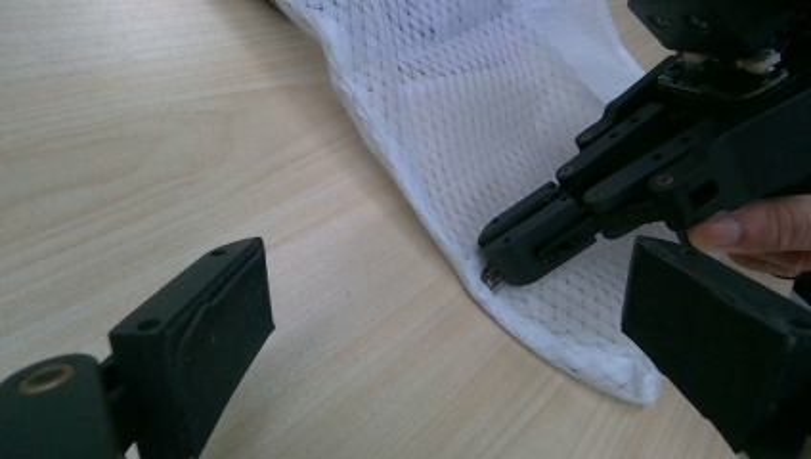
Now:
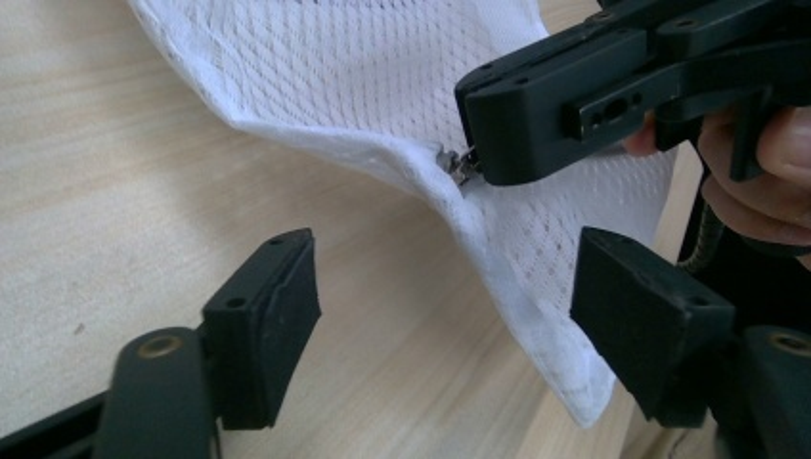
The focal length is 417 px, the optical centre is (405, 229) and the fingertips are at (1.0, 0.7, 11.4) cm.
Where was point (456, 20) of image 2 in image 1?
[545, 65]
